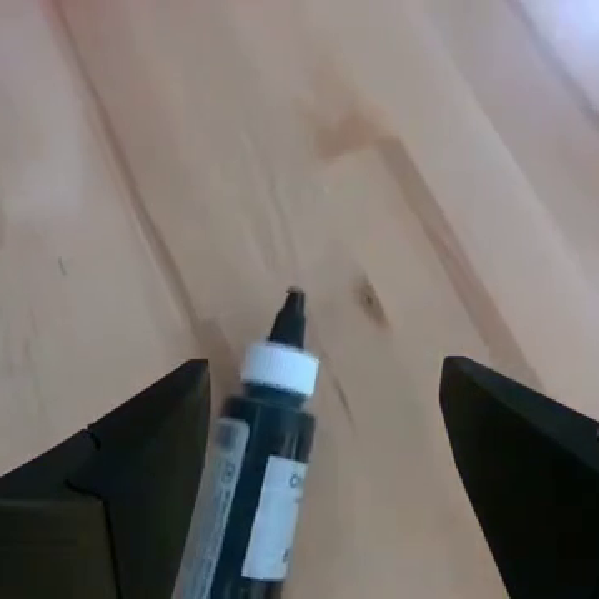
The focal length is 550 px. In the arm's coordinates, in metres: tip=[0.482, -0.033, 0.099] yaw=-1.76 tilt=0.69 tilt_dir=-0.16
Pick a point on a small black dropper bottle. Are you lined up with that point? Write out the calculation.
Small black dropper bottle: pixel (235, 564)
Spot straight below the gripper: (322, 434)
Gap right in the image ≈ -0.030 m
Gap up in the image ≈ -0.042 m
Image right, in the arm's axes = (cos(yaw), sin(yaw)) = (cos(-1.76), sin(-1.76)) = (-0.188, -0.982)
Image up, in the arm's axes = (-sin(yaw), cos(yaw)) = (0.982, -0.188)
Move = gap right × image right + gap up × image up = -0.030 × (-0.188, -0.982) + (-0.042) × (0.982, -0.188) = (-0.036, 0.037) m
Goal = tip + move = (0.482, -0.033) + (-0.036, 0.037) = (0.446, 0.004) m
Length of the move = √((-0.036)² + 0.037²) = 0.052 m
Lined up (within 0.02 m)? 0.052 ≥ 0.02, so no
